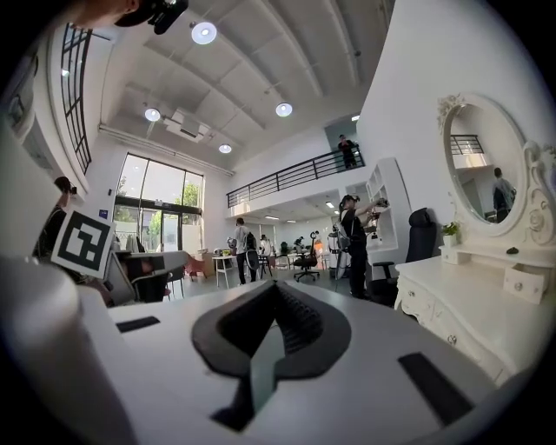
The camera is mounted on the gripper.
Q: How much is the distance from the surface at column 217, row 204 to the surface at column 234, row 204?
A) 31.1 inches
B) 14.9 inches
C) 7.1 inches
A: A
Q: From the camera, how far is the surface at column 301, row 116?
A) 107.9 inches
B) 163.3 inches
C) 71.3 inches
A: B
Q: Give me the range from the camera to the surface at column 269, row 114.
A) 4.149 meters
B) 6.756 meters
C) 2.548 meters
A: A
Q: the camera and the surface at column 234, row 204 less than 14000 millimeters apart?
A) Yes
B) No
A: A
